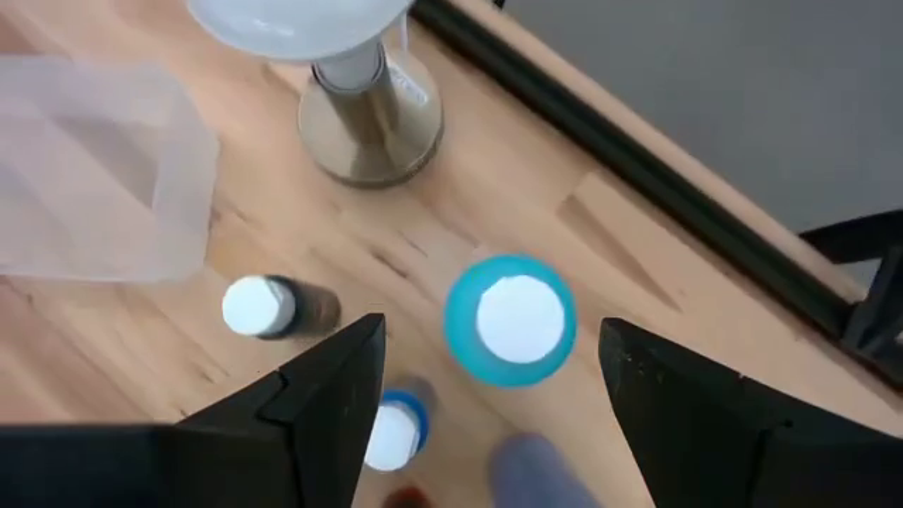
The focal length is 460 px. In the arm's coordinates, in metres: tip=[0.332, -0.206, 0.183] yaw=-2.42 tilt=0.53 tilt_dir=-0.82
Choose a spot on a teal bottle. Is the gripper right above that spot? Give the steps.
Teal bottle: pixel (511, 318)
Spot straight below the gripper: (489, 334)
Error right in the image ≈ 0.007 m
Error up in the image ≈ 0.005 m
Image right, in the arm's axes = (cos(yaw), sin(yaw)) = (cos(-2.42), sin(-2.42)) = (-0.751, -0.661)
Image up, in the arm's axes = (-sin(yaw), cos(yaw)) = (0.661, -0.751)
Move = error right × image right + error up × image up = 0.007 × (-0.751, -0.661) + 0.005 × (0.661, -0.751) = (-0.002, -0.008) m
Goal = tip + move = (0.332, -0.206) + (-0.002, -0.008) = (0.330, -0.214) m
Length of the move = √((-0.002)² + (-0.008)²) = 0.008 m
Lined up (within 0.02 m)? 0.008 < 0.02, so yes
